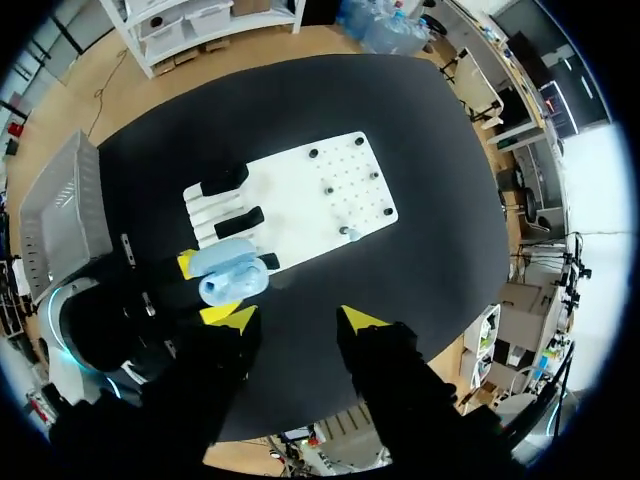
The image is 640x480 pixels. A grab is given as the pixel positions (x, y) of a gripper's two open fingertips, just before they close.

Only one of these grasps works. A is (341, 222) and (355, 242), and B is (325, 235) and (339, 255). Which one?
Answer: A

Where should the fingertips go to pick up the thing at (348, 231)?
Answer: [[336, 239], [357, 227]]

